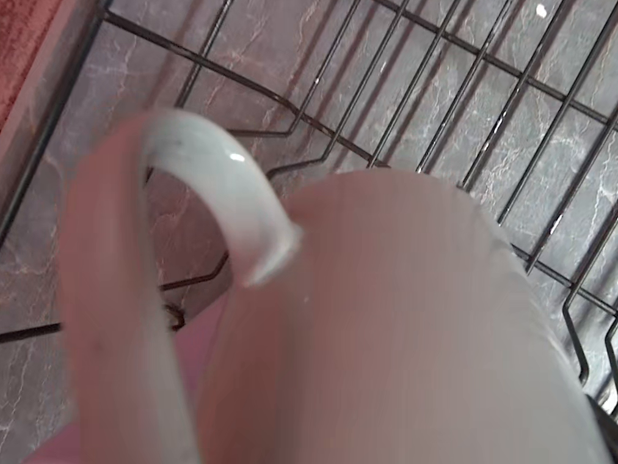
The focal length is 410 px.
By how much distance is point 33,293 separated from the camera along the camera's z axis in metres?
0.341

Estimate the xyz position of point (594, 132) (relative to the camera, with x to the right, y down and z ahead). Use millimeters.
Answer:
(164, -53, 206)

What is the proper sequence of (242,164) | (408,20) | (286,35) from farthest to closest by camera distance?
(286,35) > (408,20) > (242,164)

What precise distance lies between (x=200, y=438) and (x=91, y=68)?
0.311 m

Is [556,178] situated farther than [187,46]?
No

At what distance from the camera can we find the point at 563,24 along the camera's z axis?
205 mm

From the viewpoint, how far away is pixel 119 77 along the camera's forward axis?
0.303 meters

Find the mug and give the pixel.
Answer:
(408,361)

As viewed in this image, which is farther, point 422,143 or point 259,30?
point 259,30

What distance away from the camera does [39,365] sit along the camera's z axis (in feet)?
1.131

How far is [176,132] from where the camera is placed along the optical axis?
0.231 feet

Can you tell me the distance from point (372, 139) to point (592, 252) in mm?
144

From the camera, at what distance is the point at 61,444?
5.52 inches

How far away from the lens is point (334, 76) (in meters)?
0.252

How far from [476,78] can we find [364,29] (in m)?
0.075

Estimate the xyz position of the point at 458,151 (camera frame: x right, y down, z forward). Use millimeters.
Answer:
(90, -45, 232)

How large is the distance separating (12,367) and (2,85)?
0.191 metres

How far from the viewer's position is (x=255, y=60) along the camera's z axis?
26.9 centimetres
